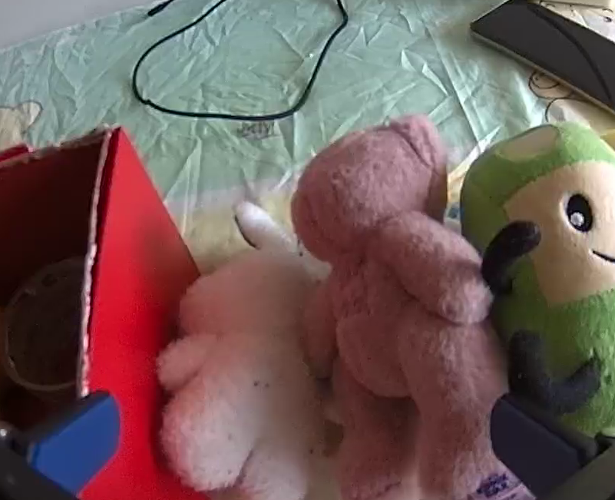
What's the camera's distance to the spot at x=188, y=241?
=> Roughly 356 millimetres.
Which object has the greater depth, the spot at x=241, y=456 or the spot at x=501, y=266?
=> The spot at x=241, y=456.
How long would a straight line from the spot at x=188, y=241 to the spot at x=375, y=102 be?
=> Roughly 164 millimetres.
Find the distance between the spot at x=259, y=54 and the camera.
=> Roughly 459 millimetres.
